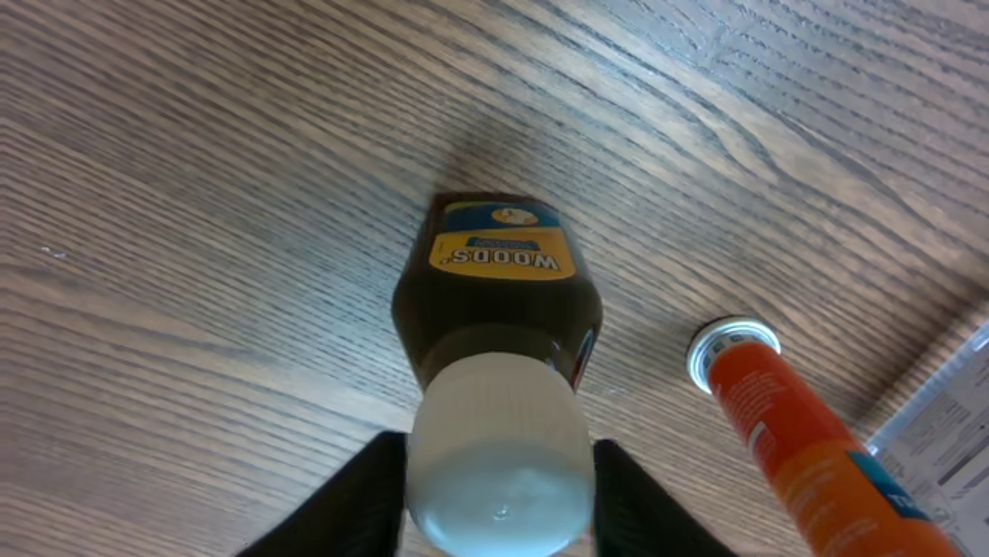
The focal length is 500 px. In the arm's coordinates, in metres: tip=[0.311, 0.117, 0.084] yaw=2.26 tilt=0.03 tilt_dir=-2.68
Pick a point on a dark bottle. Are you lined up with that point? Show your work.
Dark bottle: at (498, 294)
Going straight down, the gripper lands at: (492, 458)
Error right in the image: about 0.001 m
Error up in the image: about 0.021 m
Image right, in the arm's axes = (cos(yaw), sin(yaw)) = (cos(2.26), sin(2.26)) = (-0.636, 0.772)
Image up, in the arm's axes = (-sin(yaw), cos(yaw)) = (-0.772, -0.636)
Move = error right * image right + error up * image up = 0.001 * (-0.636, 0.772) + 0.021 * (-0.772, -0.636) = (-0.017, -0.013) m
Goal = tip + move = (0.311, 0.117) + (-0.017, -0.013) = (0.294, 0.104) m
Distance to move = sqrt((-0.017)^2 + (-0.013)^2) = 0.021 m
Lined up (within 0.02 m)? 0.021 >= 0.02, so no
